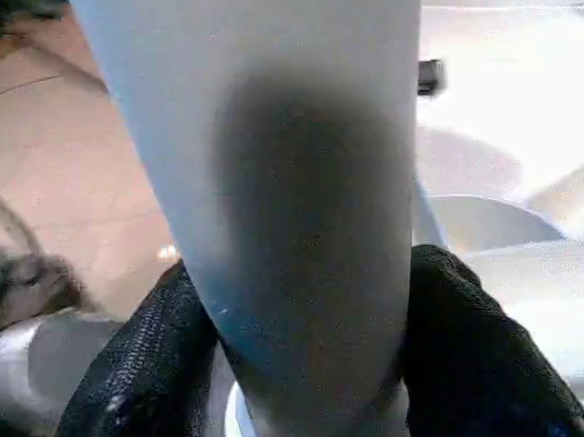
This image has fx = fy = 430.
Find the distance between the point at (294, 211) and the camera. -> 5.9 cm
Camera distance of the point at (293, 83)? -> 5.0 cm
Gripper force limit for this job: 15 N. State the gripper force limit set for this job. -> 15 N
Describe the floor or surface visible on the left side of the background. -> It is a pale pinkish-beige surface that looks like a tiled floor.
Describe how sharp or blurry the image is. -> The image is soft and blurry, with little fine detail.
Estimate the distance between the camera and the spot @ (294, 182). -> 5.7 cm
Which one is more distant from the lens: the point at (171, 331) or the point at (280, 65)? -> the point at (171, 331)
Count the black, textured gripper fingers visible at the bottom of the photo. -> Two
